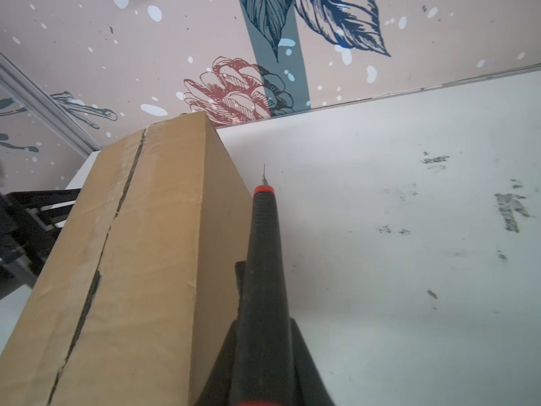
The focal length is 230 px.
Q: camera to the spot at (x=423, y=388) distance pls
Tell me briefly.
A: Maybe 0.197m.
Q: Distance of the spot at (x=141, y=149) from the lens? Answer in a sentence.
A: I'd estimate 0.204m.
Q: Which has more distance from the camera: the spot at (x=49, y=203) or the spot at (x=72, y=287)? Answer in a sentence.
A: The spot at (x=49, y=203) sits farther back.
